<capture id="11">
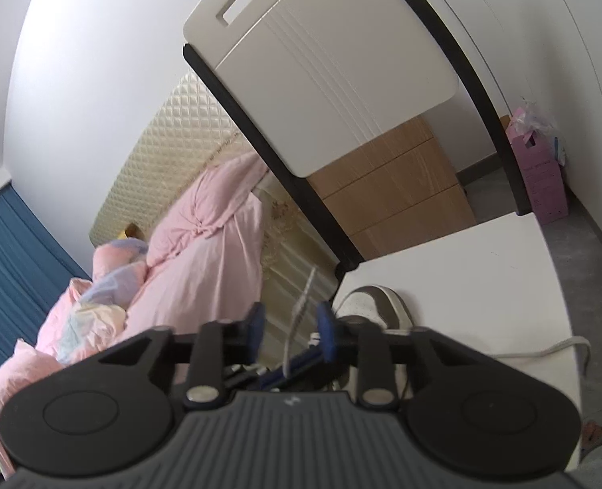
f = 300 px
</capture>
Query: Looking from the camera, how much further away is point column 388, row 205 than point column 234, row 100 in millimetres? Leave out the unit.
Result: 362
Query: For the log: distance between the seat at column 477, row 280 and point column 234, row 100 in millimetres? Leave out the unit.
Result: 446
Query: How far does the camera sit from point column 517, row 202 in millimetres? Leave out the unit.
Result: 329
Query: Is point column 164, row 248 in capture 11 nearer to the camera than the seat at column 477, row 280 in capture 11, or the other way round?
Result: seat at column 477, row 280 in capture 11
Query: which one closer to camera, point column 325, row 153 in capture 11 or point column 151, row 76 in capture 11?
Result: point column 325, row 153 in capture 11
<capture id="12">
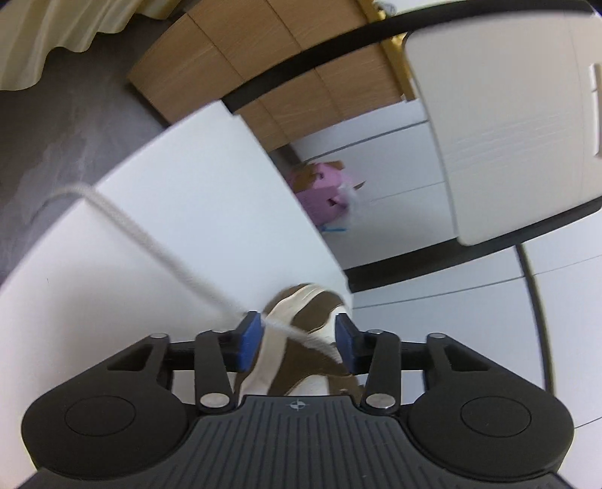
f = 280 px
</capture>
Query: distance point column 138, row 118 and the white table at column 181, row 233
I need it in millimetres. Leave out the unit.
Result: 601
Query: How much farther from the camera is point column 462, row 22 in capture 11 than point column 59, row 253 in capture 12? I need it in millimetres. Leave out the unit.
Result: 603
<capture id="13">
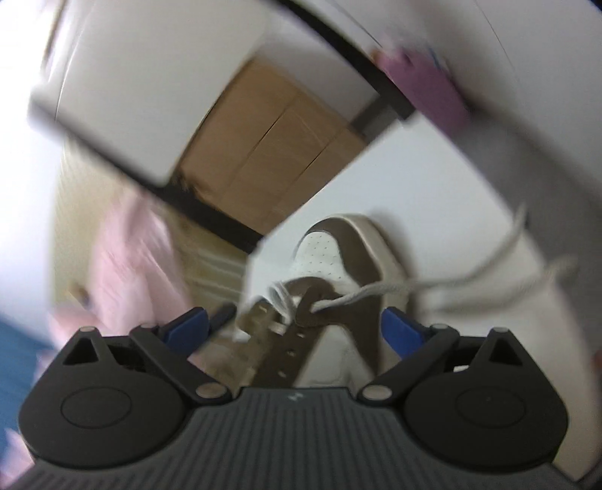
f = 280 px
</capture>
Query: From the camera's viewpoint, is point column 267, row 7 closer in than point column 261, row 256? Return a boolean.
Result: true
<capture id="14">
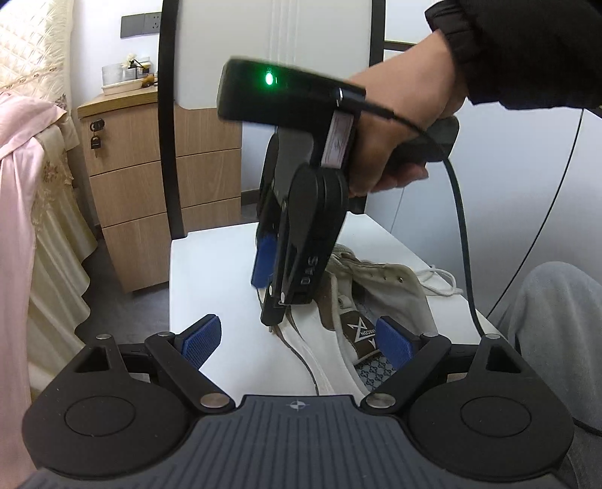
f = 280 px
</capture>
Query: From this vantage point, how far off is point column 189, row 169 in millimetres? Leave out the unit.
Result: 656
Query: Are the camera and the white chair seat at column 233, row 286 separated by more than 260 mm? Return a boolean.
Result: true
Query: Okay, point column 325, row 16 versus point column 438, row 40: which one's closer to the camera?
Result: point column 438, row 40
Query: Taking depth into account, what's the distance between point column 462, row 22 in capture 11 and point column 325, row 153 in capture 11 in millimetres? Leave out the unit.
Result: 876
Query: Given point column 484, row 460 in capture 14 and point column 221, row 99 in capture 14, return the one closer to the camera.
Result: point column 484, row 460 in capture 14
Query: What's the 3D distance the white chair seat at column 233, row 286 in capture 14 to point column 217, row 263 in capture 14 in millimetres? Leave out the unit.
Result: 51
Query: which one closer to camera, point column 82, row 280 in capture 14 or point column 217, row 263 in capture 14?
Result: point column 217, row 263 in capture 14
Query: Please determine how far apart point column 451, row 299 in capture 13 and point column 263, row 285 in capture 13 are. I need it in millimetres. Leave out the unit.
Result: 269
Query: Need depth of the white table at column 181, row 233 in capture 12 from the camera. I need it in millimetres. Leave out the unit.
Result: 185
